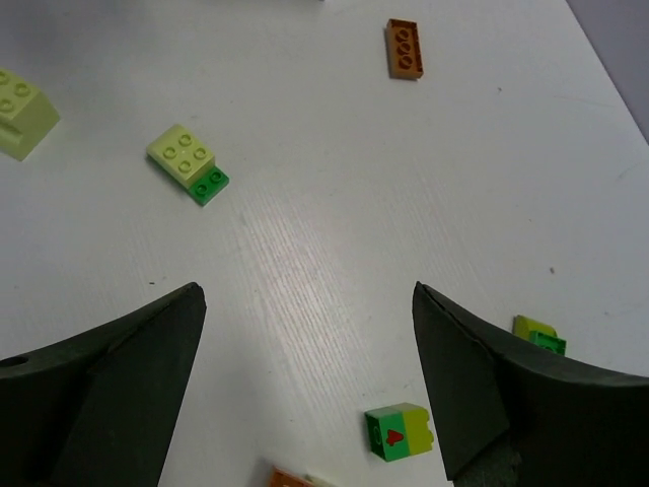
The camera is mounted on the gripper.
> Right or left: which direction should I push the green brick at x=553, y=340 to widen its gap from the photo's centre line?
[1] right
[2] left
[1]
> An arrow in the image starts at the lime-and-green brick at x=27, y=116 and ends at the lime brick at x=176, y=149. Ignoring vertical movement, which way does it point, right or left?
[1] right
[2] left
[1]
> Would the claim 'the lime brick at x=176, y=149 sits to the left of the green brick at x=553, y=340 from the camera's view' be accurate?
[1] yes
[2] no
[1]
> Suppose the lime-and-green brick at x=27, y=116 gets bumped rightward in the photo. Does that move it toward the centre?
[1] no
[2] yes
[2]
> Which of the green brick at x=553, y=340 or the lime-and-green brick at x=27, y=116 has the larger y coordinate if y increases upward in the image?
[1] the green brick
[2] the lime-and-green brick
[2]
